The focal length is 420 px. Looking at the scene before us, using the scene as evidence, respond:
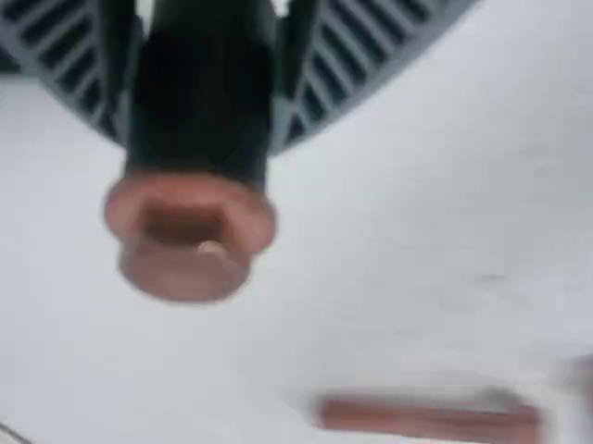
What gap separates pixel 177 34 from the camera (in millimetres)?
104

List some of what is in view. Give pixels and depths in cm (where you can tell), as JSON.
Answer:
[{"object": "bolt", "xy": [191, 236]}, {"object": "black sleeve", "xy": [200, 92], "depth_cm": 9.7}]

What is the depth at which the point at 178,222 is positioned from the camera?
0.092 meters

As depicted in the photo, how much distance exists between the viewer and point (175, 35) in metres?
0.104

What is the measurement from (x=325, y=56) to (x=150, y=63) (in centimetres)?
4.4

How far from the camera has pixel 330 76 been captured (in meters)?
0.094

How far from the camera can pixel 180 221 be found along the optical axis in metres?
0.092

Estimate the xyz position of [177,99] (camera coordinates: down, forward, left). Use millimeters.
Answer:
(-26, 96, 26)

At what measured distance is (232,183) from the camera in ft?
0.299

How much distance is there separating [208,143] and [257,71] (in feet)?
0.084

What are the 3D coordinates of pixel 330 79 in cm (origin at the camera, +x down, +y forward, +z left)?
(-3.1, 9.5, -0.9)

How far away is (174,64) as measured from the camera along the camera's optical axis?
0.100 metres

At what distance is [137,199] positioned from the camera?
9.3 cm
